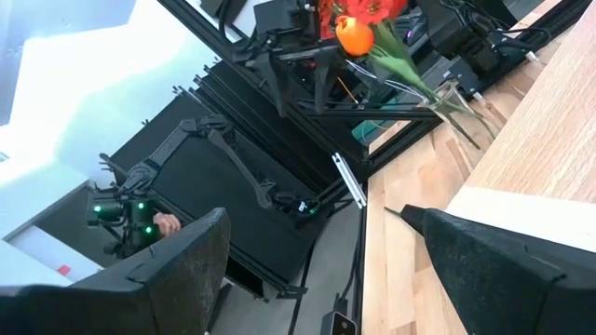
If the orange flower at (355, 33) were moved halfway toward the vase, would it then be right of the vase in the camera's view? -> no
To shift a zoomed-in viewing window from the vase over to the orange flower at (355, 33), would the window move left or right? -> left
